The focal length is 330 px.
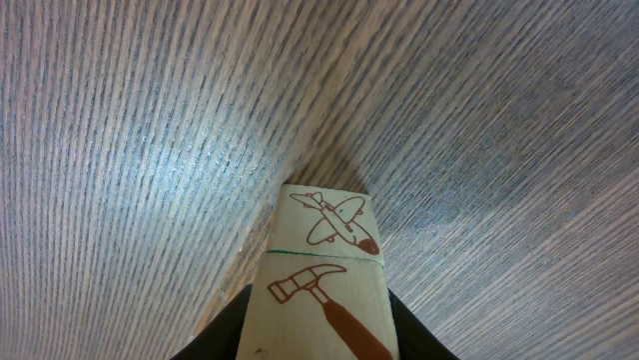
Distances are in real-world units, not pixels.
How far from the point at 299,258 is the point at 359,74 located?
0.163 ft

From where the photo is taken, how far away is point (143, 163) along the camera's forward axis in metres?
0.10

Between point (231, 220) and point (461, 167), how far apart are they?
7.7 cm

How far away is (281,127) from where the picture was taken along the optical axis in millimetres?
94

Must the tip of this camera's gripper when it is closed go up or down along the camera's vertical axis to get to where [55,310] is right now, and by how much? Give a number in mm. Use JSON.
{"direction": "down", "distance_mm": 24}

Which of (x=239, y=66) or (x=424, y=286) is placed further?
(x=424, y=286)

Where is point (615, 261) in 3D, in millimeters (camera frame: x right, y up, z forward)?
(109, -30, 117)

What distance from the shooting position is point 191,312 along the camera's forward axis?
0.14 m

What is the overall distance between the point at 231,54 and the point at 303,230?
0.05m

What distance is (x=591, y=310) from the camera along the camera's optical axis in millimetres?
131

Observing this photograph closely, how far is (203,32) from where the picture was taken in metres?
0.08

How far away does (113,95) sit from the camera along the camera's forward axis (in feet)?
0.30

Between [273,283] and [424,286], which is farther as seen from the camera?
[424,286]

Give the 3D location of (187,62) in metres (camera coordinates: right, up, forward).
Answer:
(-0.034, 0.031, 0.086)

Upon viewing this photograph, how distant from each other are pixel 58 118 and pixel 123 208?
34mm

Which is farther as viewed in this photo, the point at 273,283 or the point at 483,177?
the point at 483,177

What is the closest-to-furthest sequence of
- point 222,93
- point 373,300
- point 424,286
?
point 373,300 < point 222,93 < point 424,286

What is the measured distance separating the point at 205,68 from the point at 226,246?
0.208ft

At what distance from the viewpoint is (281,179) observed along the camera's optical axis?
103mm

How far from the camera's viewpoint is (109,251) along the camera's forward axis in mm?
123

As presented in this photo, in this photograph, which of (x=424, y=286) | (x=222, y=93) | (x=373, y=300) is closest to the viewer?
(x=373, y=300)

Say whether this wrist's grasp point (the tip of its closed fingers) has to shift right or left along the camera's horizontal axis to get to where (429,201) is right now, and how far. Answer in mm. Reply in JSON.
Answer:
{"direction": "right", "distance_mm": 37}

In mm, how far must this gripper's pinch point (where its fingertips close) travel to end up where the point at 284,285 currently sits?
28

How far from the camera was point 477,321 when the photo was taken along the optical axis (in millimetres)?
137

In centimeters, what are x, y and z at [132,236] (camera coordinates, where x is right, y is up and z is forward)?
(-6.8, -2.1, 11.9)

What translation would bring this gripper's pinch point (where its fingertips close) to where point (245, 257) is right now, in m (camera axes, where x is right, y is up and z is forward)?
(-0.027, 0.006, 0.027)

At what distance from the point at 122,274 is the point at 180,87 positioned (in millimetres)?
86
